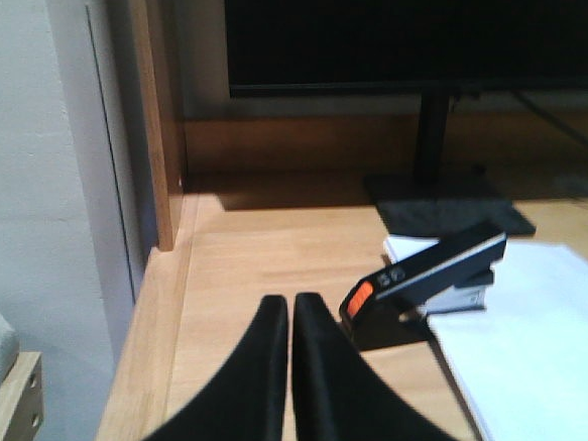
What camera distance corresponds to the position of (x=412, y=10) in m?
0.515

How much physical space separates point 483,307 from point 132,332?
0.982 feet

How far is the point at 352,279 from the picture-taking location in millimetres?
486

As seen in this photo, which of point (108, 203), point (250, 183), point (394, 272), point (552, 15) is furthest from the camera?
point (250, 183)

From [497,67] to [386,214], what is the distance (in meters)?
0.204

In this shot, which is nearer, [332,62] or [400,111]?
[332,62]

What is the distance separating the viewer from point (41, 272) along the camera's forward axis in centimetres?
54.2

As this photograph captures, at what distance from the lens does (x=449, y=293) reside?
42.1 centimetres

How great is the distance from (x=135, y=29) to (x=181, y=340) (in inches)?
10.99

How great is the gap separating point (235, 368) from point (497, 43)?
54.9 cm

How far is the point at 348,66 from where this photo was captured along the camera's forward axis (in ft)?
1.763

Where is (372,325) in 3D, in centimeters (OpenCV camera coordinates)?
(6.5, 8.7, 41.6)

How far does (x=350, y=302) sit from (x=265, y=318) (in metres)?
0.331

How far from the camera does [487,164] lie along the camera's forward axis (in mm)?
759

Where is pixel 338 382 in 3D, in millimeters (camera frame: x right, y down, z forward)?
(7, 25, 79)

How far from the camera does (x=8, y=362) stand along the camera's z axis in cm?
49.4

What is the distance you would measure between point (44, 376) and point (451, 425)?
0.487 meters

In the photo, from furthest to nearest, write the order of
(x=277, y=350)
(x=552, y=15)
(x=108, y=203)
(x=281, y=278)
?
(x=108, y=203), (x=552, y=15), (x=281, y=278), (x=277, y=350)

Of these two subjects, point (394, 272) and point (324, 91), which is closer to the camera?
point (394, 272)

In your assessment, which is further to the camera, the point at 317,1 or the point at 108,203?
the point at 108,203

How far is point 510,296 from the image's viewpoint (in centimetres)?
45.1

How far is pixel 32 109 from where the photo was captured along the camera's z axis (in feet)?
1.510

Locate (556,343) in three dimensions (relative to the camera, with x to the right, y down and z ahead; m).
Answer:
(0.205, 0.096, 0.397)
